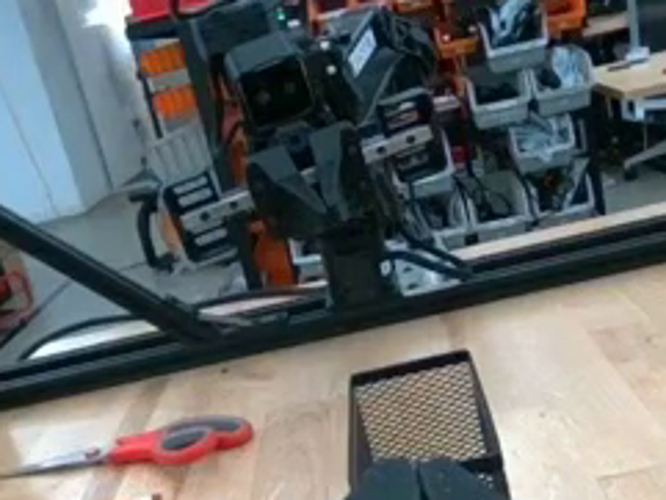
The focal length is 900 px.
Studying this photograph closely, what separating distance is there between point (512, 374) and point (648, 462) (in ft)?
0.504

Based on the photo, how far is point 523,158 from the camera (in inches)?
89.52

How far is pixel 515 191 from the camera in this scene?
91.53 inches

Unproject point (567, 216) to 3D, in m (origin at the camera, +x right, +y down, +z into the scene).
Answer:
(0.589, -0.079, 2.272)

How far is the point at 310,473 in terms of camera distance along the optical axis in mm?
530

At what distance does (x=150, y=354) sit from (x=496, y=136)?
65.72 inches

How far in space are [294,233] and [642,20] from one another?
10.993ft

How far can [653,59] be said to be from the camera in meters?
2.564

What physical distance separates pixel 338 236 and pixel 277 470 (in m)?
0.260

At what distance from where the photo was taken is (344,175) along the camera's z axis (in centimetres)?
56.9

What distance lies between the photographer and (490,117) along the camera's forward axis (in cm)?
221.6

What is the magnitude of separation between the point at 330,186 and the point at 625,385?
0.218 m

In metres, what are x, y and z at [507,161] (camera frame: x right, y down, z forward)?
(0.441, -0.219, 2.310)

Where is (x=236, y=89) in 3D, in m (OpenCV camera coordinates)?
(-0.063, -0.102, 0.593)

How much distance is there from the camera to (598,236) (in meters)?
0.784

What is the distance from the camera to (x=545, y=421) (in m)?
0.524

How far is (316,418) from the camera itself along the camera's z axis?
0.604 m
